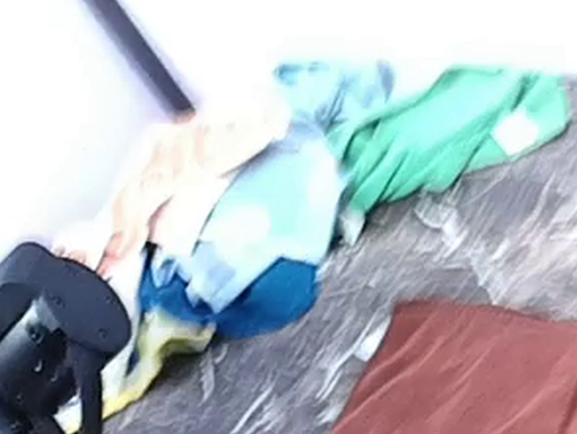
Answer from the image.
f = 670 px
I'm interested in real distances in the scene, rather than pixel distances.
Give me the direct distance from the spot at pixel (x=195, y=28) to the spot at pixel (x=521, y=152). Reply in plain English.

About 19.8 in.

How distant is the spot at pixel (x=101, y=252) from the spot at pixel (x=191, y=48)? Reply in plain English.

14.3 in

How distant is the spot at pixel (x=134, y=352) from the spot at pixel (x=187, y=268)? Reply in plain English.

approx 3.6 in

Along the viewing direction, how far away is the spot at pixel (x=134, y=352)? Reply in plain English.

It's about 23.6 in away.

How far into the scene is the spot at pixel (x=191, y=48), counting from the camera? Reply in plain English.

Depth: 35.5 in.

the spot at pixel (x=187, y=268) further from lens than the spot at pixel (x=297, y=22)

no

What is the distance between the camera and the spot at pixel (x=521, y=152)? Reply in plain English.

Close to 20.5 in.

Find the difference in distance from the camera, the spot at pixel (x=195, y=28) versus the spot at pixel (x=101, y=252). Reply in plain English.

Something like 8.1 in.

